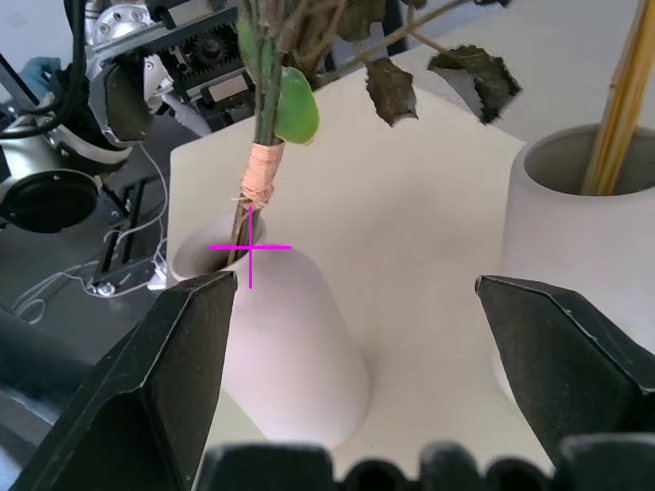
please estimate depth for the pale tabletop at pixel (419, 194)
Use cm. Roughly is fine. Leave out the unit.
40
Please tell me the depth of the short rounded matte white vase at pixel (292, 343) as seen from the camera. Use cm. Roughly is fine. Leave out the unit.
19
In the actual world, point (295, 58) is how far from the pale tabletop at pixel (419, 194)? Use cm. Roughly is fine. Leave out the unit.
29
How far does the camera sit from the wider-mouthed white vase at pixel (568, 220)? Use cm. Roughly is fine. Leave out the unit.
15
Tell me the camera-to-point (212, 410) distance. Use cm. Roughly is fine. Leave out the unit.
8
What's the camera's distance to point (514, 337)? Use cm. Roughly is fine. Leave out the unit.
9
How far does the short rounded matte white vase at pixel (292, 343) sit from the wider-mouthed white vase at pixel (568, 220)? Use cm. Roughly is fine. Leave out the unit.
12
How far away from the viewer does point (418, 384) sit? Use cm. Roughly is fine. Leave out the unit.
25
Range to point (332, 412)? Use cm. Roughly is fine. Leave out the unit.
22
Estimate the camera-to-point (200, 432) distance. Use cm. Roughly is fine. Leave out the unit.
8
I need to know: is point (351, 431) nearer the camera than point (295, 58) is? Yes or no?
no
